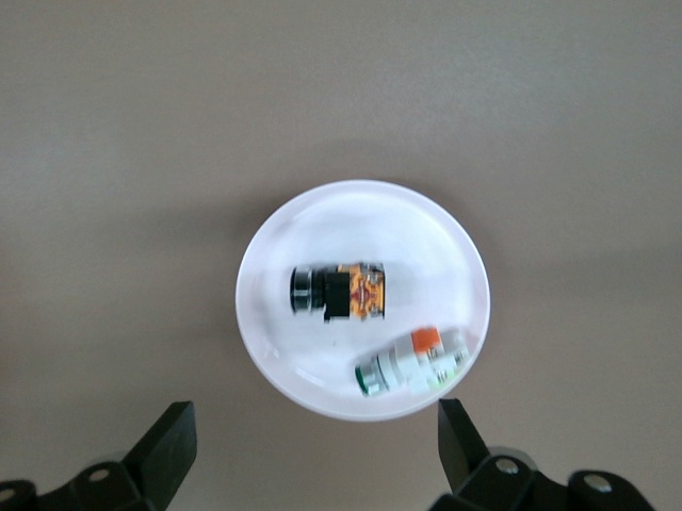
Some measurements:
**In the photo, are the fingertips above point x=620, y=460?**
Yes

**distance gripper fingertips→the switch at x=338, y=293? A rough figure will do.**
About 13 cm

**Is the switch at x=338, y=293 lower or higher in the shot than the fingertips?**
Higher

